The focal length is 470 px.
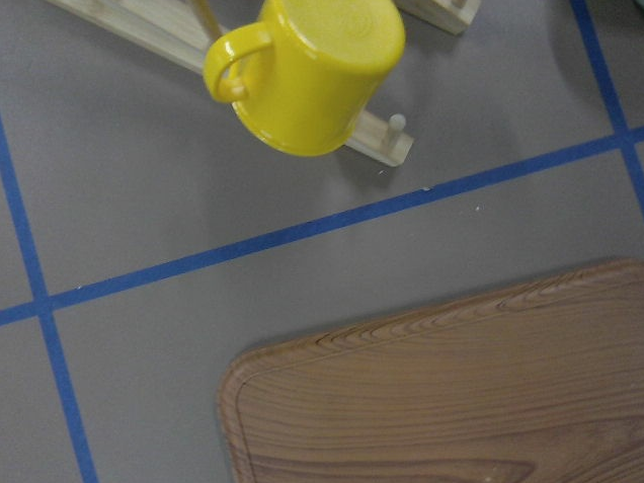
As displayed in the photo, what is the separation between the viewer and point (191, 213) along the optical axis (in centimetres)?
31.4

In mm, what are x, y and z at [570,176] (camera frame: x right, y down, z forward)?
(164, -43, 311)

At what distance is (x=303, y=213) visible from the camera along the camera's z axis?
12.30 inches

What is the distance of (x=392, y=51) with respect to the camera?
0.696ft

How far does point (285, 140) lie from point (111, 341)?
0.593ft

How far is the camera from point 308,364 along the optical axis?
0.292 meters

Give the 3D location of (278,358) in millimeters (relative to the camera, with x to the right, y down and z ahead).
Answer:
(-27, 73, 293)

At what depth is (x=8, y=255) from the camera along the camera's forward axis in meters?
0.314

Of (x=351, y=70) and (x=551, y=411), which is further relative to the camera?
(x=551, y=411)

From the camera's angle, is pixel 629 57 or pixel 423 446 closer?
pixel 423 446

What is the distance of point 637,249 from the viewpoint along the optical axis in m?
0.307

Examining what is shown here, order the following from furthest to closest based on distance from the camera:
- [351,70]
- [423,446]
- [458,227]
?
[458,227] → [423,446] → [351,70]

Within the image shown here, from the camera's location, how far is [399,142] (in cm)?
29.4

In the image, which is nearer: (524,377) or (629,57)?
(524,377)

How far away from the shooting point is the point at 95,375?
0.309 metres

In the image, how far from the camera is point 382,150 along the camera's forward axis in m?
0.292

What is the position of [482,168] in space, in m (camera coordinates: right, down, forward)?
(0.106, -0.048, 0.312)

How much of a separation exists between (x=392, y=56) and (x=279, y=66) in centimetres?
5.1

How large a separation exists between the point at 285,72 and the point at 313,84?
14mm

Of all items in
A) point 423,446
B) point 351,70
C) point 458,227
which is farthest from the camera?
point 458,227

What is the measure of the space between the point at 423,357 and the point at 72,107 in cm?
28.4

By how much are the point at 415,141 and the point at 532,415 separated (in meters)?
0.189

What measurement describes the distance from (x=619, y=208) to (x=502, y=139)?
0.089m
